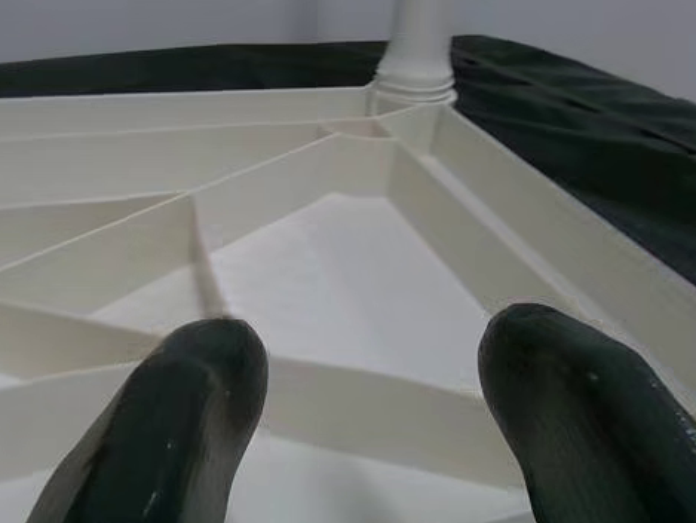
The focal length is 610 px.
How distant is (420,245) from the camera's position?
261 millimetres

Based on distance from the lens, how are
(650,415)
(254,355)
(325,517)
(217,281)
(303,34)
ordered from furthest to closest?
(303,34)
(217,281)
(325,517)
(254,355)
(650,415)

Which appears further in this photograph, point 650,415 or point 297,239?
point 297,239

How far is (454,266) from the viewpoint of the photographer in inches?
9.68

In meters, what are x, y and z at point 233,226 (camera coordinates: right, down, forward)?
(-0.046, -0.014, 0.241)

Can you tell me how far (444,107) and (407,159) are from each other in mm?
71

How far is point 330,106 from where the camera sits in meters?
0.342

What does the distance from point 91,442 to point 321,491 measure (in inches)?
3.79

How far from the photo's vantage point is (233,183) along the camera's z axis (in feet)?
0.795

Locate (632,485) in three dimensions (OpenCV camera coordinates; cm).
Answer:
(2.9, 2.2, 6.0)

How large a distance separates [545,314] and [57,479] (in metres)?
0.068

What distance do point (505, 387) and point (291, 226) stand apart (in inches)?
6.87

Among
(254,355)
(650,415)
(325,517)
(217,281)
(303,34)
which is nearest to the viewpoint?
(650,415)

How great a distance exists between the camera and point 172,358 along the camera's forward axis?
0.074 metres

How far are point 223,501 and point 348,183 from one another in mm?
221

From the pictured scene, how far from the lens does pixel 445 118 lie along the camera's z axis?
0.338 m

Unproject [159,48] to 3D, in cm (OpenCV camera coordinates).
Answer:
(-15.0, -16.9, 48.3)

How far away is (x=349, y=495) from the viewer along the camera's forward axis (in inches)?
5.83

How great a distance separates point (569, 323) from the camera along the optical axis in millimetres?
86

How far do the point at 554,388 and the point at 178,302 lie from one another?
6.09 inches

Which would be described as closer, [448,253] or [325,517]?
[325,517]

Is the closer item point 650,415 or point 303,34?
point 650,415

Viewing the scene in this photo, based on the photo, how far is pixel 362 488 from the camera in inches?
5.92
